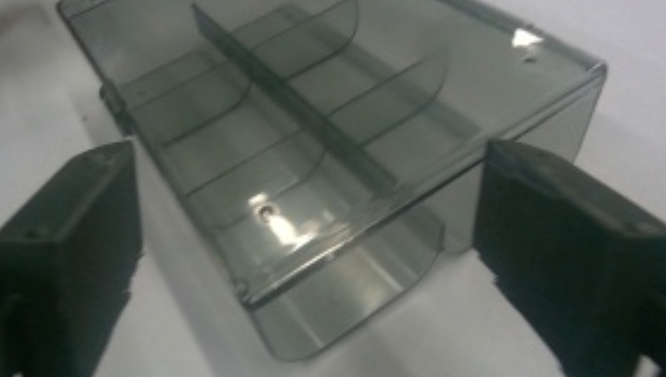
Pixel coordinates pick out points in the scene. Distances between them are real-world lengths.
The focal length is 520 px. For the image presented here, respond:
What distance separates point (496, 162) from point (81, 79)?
245 millimetres

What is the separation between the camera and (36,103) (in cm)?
25.9

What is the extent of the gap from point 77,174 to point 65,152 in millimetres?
171

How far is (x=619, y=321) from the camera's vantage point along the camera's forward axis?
0.077 metres

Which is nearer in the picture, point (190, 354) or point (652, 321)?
point (652, 321)

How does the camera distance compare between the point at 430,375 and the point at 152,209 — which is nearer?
the point at 430,375

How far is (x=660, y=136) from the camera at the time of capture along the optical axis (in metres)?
0.200

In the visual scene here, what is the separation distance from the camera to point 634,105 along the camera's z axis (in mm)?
211

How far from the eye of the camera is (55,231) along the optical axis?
66mm

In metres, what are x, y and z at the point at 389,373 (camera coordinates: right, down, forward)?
(0.016, 0.053, 0.151)

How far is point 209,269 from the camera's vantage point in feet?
0.590

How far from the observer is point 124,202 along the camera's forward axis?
0.286 feet

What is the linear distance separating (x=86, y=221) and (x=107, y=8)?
0.190 metres

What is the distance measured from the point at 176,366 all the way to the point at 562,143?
141 mm

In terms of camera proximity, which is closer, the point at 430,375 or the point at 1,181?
the point at 430,375

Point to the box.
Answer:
(328,131)

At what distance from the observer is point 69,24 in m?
0.221

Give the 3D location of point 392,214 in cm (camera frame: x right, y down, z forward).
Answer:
(1.4, 0.7, 13.3)
